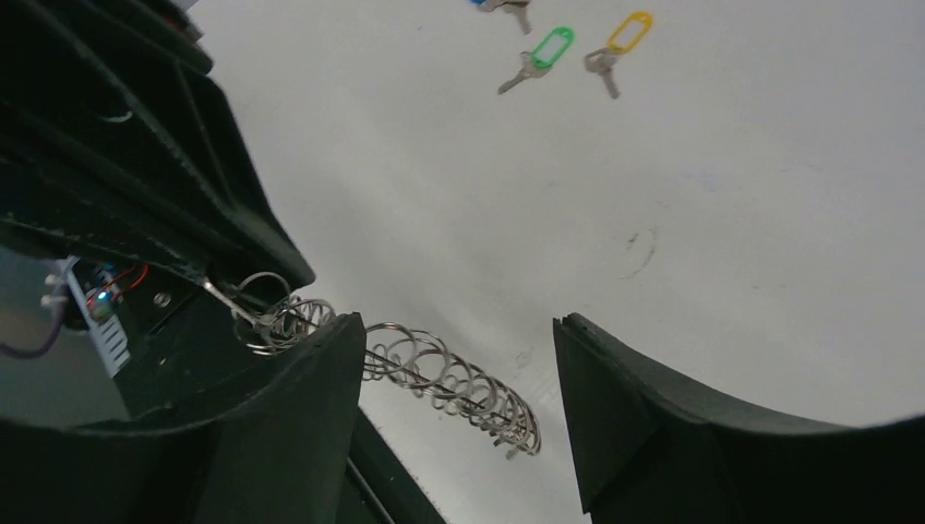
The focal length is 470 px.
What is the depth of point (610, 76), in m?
0.401
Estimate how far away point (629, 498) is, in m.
0.085
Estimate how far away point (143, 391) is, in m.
0.410
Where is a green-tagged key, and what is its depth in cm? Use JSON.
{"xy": [538, 60], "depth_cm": 42.4}
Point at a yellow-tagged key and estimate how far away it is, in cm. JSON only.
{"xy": [614, 46], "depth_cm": 41.0}
